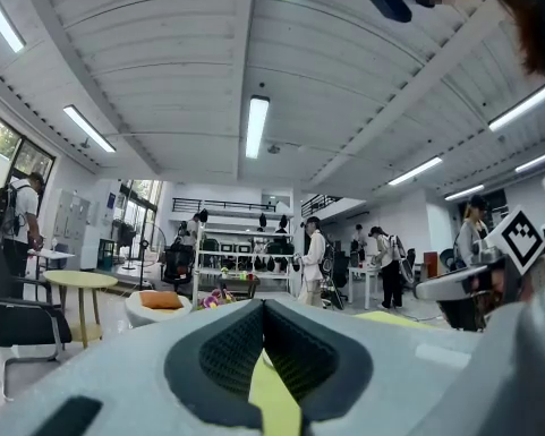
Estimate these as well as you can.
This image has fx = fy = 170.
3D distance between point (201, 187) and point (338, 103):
4.53 m
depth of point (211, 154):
3.13 m
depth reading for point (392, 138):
2.47 m
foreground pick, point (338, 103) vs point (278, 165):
point (338, 103)
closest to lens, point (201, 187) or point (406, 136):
point (406, 136)
